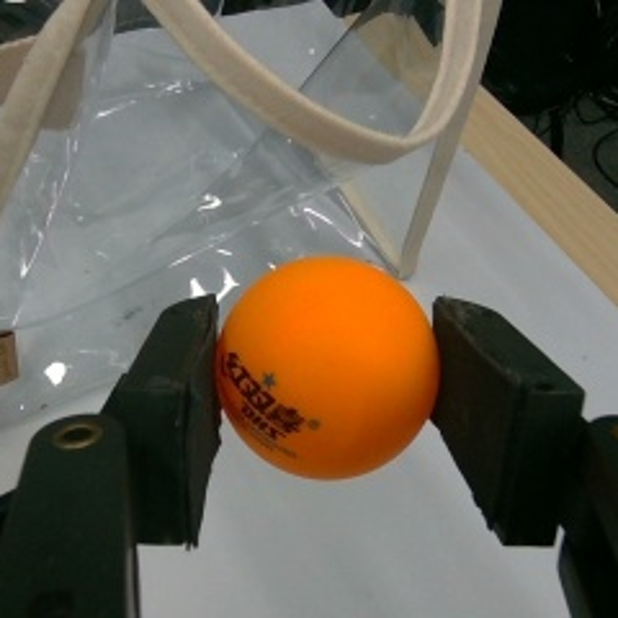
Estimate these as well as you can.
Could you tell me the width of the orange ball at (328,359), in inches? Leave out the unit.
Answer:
1.3
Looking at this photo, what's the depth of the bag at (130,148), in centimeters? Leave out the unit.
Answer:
36.0
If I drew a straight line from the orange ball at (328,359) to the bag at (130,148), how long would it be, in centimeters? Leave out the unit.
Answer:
32.4
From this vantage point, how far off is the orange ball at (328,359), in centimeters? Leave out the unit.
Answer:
7.4
